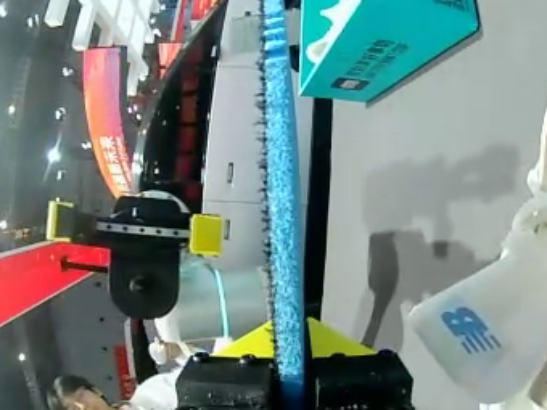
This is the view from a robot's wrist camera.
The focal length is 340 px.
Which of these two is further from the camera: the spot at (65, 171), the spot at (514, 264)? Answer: the spot at (65, 171)
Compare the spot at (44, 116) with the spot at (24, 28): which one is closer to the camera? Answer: the spot at (24, 28)
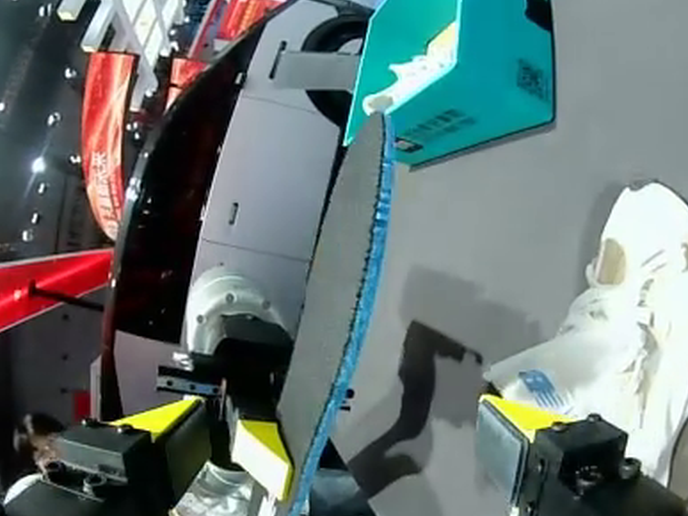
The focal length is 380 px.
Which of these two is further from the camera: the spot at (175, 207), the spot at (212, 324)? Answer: the spot at (175, 207)
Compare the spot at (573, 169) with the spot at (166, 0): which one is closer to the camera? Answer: the spot at (573, 169)
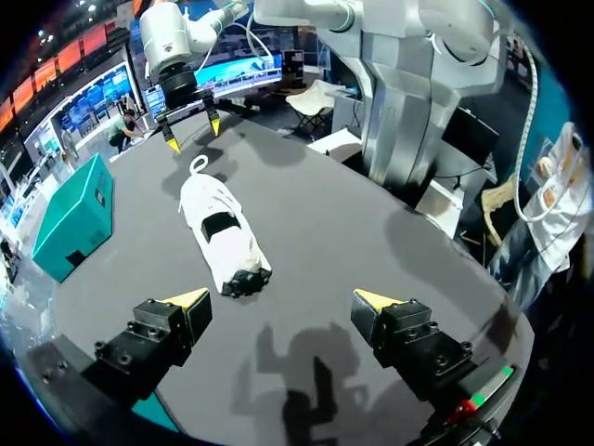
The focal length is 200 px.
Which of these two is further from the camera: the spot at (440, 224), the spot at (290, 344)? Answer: the spot at (440, 224)
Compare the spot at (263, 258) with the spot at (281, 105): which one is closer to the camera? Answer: the spot at (263, 258)
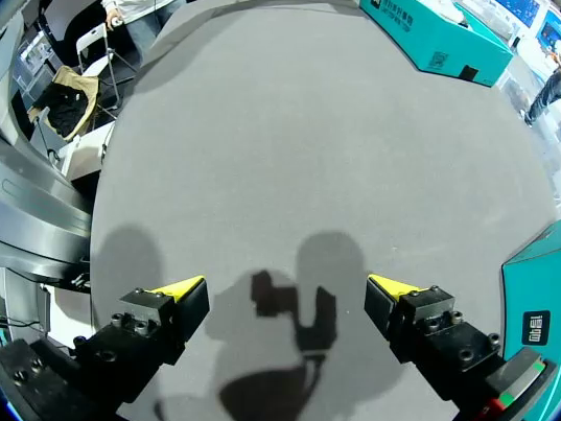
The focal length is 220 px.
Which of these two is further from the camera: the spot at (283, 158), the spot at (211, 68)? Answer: the spot at (211, 68)
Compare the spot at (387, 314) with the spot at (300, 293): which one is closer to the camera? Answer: the spot at (387, 314)
